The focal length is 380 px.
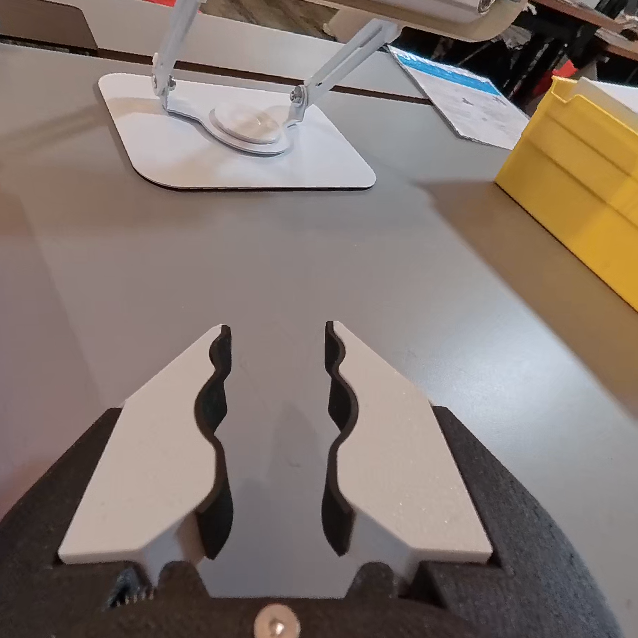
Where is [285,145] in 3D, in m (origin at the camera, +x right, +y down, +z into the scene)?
(-0.034, -0.153, 0.369)

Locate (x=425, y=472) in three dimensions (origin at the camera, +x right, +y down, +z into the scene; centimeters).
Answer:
(2.1, 3.2, 7.6)

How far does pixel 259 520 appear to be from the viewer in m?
0.154

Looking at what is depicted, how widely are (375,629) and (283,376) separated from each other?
0.545ft

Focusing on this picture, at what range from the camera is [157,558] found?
56mm

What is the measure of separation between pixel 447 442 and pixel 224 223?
0.780 ft

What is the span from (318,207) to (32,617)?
1.053ft

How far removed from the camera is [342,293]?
10.77 inches

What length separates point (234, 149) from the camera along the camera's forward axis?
34.4 centimetres

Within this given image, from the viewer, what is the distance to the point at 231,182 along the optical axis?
1.016ft

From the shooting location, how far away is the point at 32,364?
163 mm

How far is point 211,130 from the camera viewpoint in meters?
0.339

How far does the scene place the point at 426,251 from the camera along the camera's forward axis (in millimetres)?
349

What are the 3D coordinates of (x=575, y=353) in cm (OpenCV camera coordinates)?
(20.1, 3.2, 32.4)

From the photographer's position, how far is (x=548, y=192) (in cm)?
45.6
